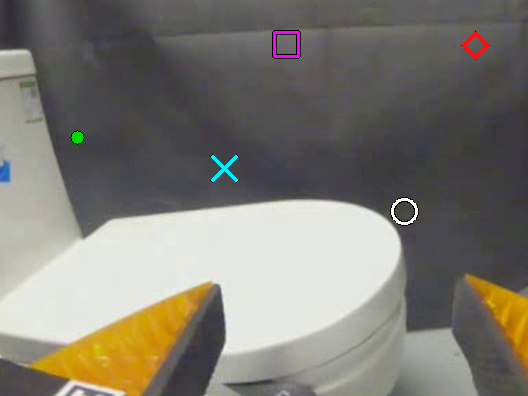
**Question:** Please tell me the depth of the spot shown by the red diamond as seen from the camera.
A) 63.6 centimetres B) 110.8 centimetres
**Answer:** A

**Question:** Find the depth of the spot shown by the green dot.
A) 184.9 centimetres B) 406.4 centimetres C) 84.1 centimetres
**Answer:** C

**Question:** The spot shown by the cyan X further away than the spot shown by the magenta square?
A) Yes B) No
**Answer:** A

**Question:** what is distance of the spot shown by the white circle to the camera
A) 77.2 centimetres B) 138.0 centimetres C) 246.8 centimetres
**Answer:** A

